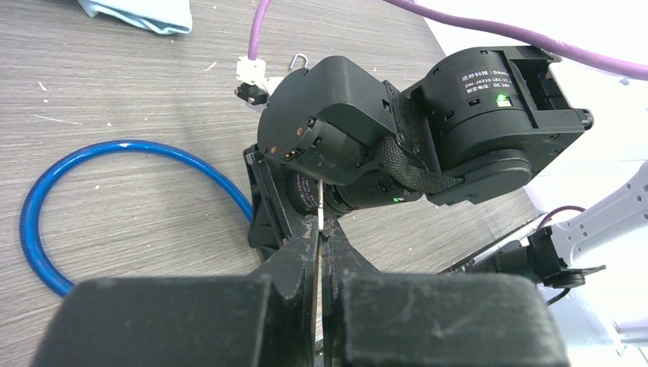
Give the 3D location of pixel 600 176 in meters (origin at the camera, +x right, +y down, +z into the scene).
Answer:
(0.591, -0.020, 0.697)

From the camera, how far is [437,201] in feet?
0.672

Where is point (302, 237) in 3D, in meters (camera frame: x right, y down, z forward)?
(-0.007, 0.018, 0.113)

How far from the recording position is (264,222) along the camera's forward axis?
32.7 cm

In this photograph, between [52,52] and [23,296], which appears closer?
[23,296]

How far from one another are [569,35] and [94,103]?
865 mm

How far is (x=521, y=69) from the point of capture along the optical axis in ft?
0.619

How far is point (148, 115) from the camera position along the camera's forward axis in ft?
1.209

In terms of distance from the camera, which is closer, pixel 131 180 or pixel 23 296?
pixel 23 296

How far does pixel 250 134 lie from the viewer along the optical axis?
431 mm

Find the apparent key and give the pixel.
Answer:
(322, 212)

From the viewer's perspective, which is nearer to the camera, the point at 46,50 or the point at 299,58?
the point at 46,50

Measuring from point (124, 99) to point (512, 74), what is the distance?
373mm

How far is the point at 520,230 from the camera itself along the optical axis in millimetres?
690

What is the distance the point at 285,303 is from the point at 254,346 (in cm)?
1.2

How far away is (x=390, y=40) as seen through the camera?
748 millimetres

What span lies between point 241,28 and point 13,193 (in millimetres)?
367

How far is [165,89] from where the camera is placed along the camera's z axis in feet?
1.293
